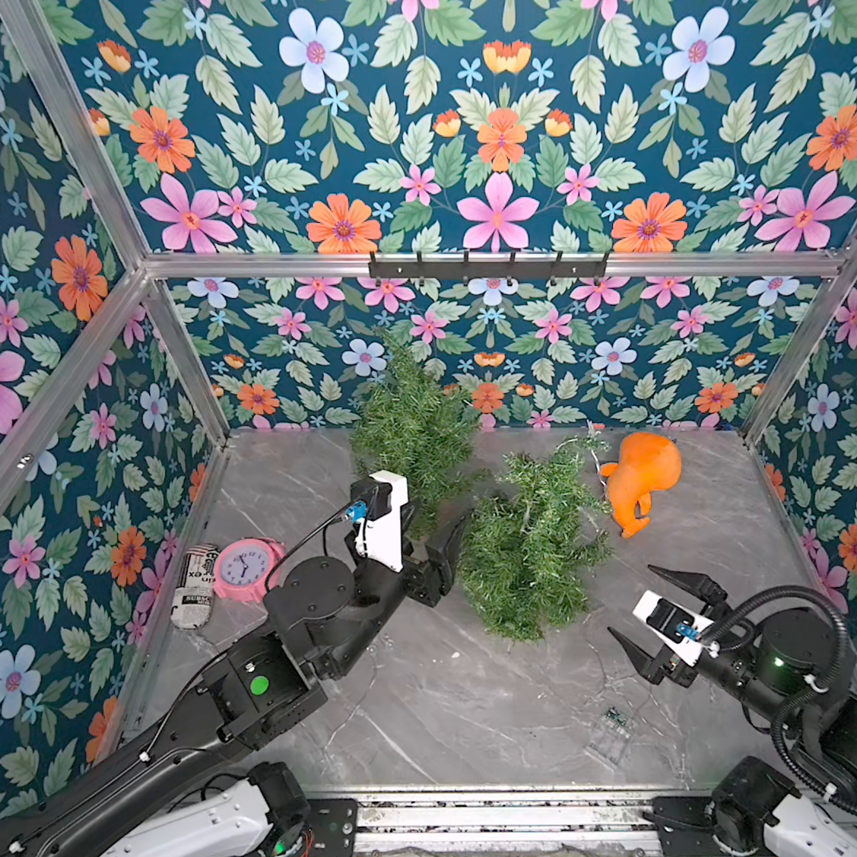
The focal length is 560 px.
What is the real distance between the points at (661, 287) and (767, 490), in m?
0.505
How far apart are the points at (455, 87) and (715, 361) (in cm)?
70.8
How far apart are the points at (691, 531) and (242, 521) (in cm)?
87.6
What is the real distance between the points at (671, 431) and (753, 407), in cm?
17.9
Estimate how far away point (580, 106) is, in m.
0.778
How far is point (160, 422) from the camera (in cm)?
106.3
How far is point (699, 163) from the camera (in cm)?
83.9
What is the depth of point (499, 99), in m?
0.769
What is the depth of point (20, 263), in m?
0.721
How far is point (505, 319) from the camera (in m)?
1.058
